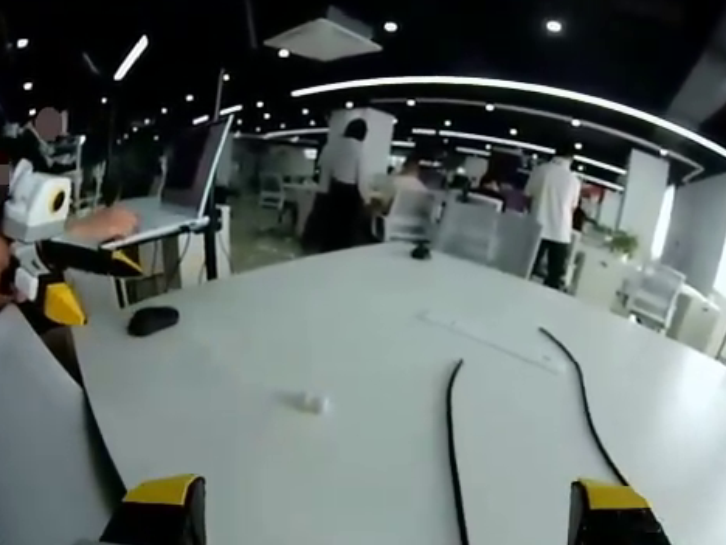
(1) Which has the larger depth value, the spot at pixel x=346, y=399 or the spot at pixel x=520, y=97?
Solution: the spot at pixel x=520, y=97
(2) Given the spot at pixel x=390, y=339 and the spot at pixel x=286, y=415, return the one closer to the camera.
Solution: the spot at pixel x=286, y=415
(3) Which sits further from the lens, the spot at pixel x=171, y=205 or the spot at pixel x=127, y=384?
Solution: the spot at pixel x=171, y=205
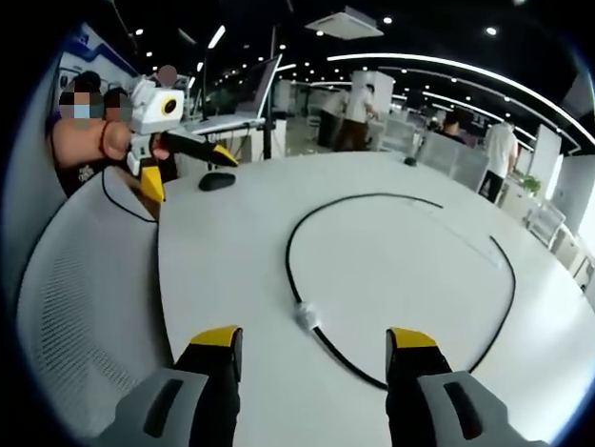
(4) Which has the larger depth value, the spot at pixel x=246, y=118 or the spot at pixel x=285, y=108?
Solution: the spot at pixel x=285, y=108
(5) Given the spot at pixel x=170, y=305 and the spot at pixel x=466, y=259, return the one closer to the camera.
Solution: the spot at pixel x=170, y=305
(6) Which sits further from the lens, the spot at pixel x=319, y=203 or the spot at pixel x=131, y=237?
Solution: the spot at pixel x=319, y=203
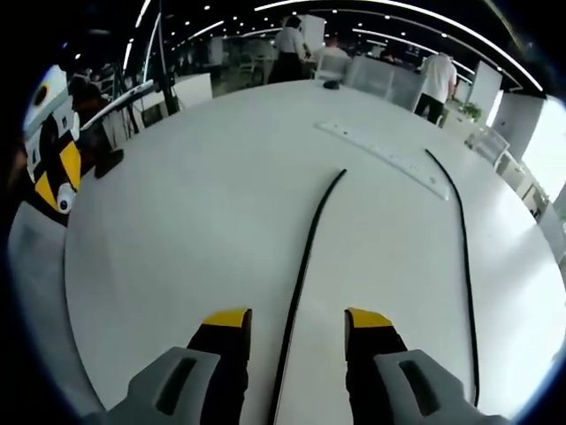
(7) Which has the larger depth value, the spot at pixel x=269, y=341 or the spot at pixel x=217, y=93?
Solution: the spot at pixel x=217, y=93
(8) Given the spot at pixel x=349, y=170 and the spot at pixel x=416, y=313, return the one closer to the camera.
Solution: the spot at pixel x=416, y=313
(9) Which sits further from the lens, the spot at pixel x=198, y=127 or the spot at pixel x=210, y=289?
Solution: the spot at pixel x=198, y=127
